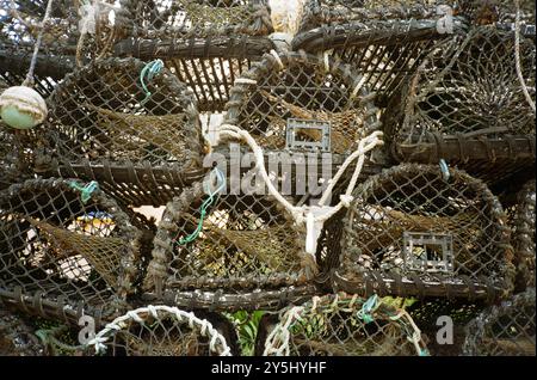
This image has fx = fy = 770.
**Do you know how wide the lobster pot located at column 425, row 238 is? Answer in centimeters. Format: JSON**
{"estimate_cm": 43.5}

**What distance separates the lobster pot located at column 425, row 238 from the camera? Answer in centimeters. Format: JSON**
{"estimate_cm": 197.6}

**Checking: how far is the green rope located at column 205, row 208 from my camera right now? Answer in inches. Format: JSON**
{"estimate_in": 80.2}

